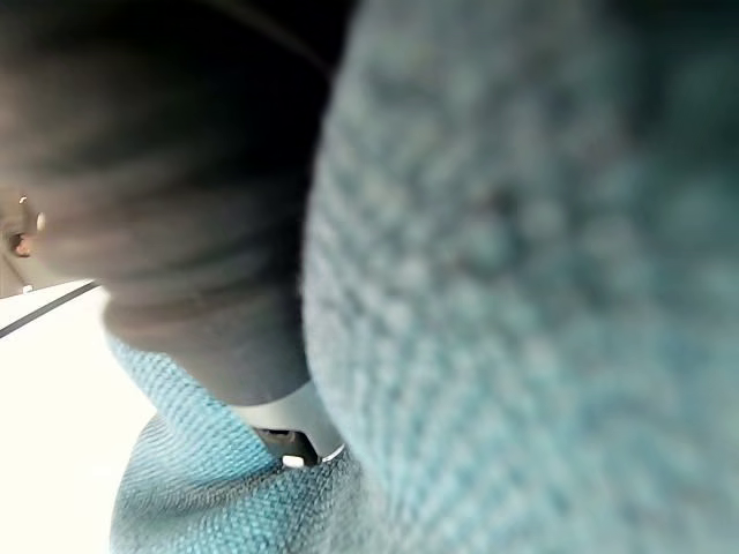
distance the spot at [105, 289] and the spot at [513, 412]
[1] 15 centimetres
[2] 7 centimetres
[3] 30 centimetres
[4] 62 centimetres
2
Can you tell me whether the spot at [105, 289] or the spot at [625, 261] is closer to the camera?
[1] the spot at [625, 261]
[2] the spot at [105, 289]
1
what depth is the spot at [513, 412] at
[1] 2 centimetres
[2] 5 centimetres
2
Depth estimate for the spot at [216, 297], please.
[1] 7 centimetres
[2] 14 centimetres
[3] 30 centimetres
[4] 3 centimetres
1
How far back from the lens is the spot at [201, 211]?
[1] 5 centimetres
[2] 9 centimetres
1
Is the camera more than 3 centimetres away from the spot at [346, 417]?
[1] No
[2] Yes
2
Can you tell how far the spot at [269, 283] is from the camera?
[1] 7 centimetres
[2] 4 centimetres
1
